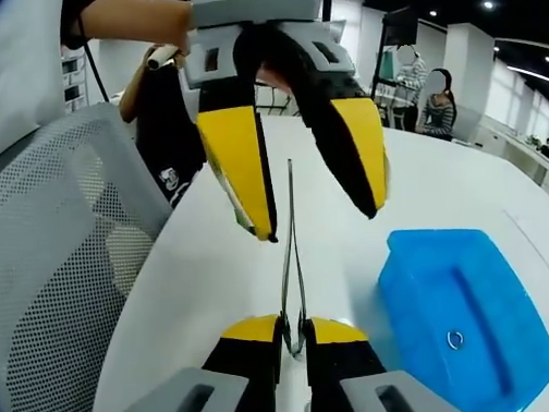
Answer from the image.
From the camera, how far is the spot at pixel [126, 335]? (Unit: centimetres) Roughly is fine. The spot at pixel [126, 335] sits about 13 centimetres away.
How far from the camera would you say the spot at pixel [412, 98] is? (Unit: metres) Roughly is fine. 1.76 metres or so.
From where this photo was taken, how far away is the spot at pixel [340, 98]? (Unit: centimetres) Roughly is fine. Depth: 8 centimetres.
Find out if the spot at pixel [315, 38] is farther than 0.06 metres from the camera Yes
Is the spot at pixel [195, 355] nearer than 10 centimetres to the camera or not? No
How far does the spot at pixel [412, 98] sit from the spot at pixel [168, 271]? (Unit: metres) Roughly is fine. It comes to 2.39 metres.
